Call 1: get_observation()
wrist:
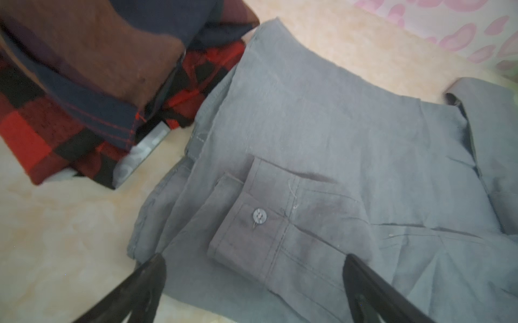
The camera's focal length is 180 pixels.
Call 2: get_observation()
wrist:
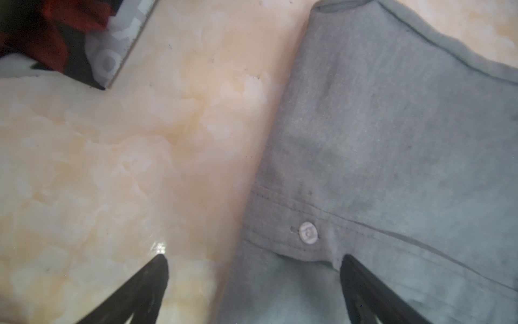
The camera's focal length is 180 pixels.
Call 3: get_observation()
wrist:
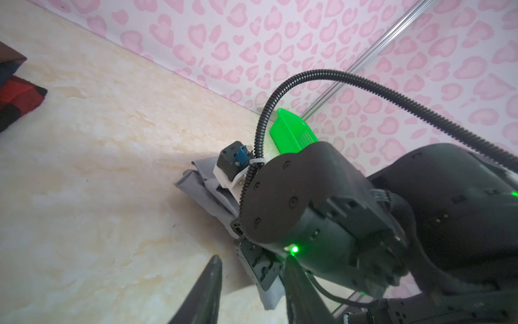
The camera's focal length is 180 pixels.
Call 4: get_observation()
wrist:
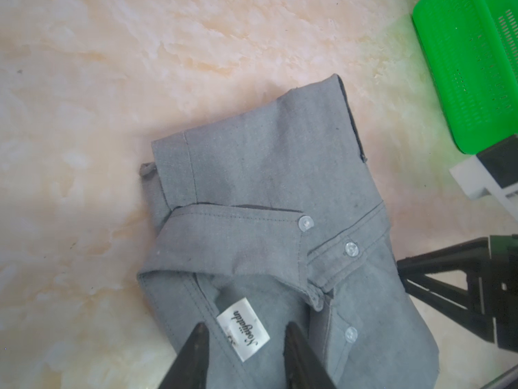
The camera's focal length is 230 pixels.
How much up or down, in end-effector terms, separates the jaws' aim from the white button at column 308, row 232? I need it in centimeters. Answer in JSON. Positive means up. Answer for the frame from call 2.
{"up_cm": 0.5}
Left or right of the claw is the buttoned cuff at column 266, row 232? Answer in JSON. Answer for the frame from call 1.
{"result": "right"}
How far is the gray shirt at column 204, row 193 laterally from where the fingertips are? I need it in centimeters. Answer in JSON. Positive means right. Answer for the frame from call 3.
{"right_cm": -7.9}
